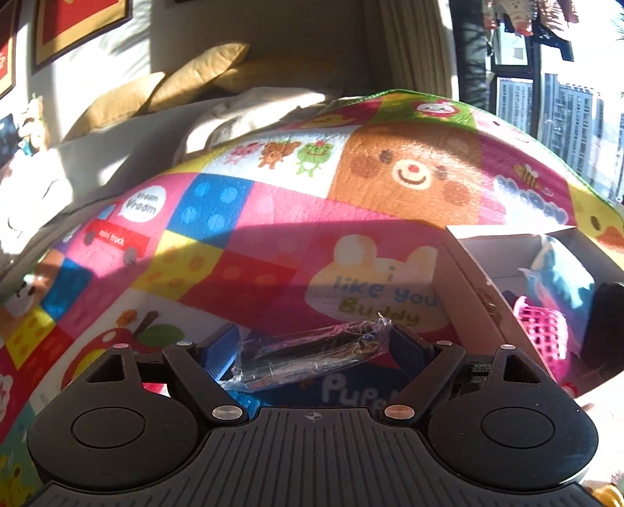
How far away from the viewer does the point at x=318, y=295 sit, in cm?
28.1 cm

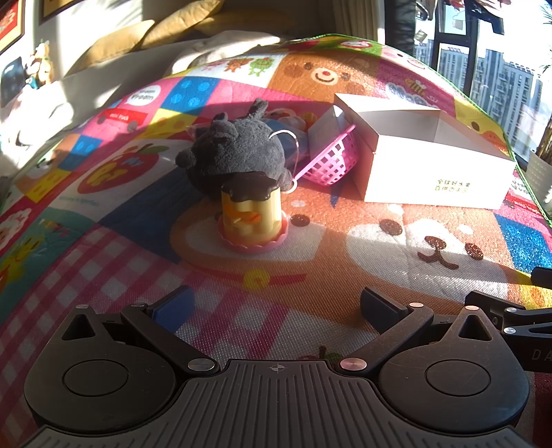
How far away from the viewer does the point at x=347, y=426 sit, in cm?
3.9 cm

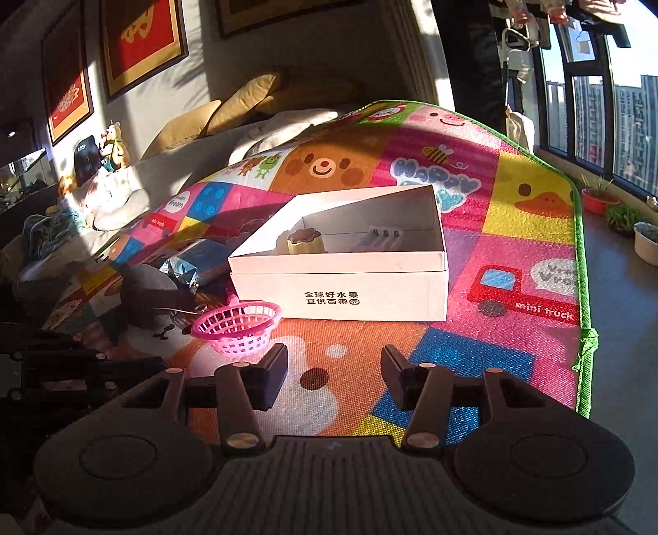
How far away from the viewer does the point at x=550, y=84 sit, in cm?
223.6 cm

